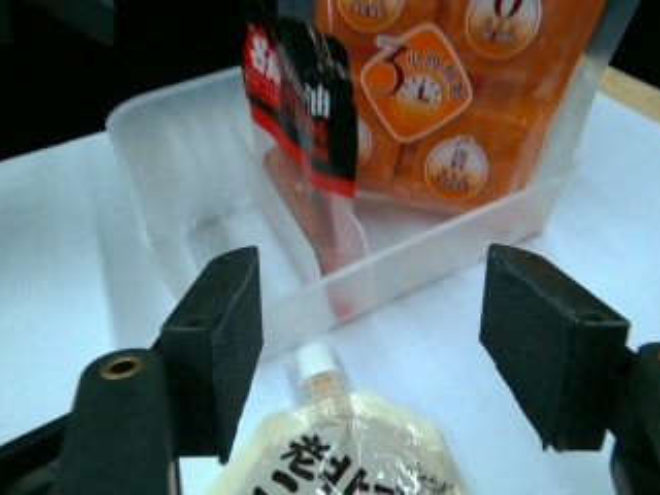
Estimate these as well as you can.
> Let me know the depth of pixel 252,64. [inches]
9.0 in or so.
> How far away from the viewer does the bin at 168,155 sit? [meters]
It's roughly 0.272 m from the lens.
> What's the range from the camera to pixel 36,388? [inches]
Looks like 9.3 in.
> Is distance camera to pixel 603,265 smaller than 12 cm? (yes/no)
no
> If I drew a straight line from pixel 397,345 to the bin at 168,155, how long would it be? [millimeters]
Approximately 175 mm.
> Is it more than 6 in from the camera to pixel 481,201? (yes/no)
yes
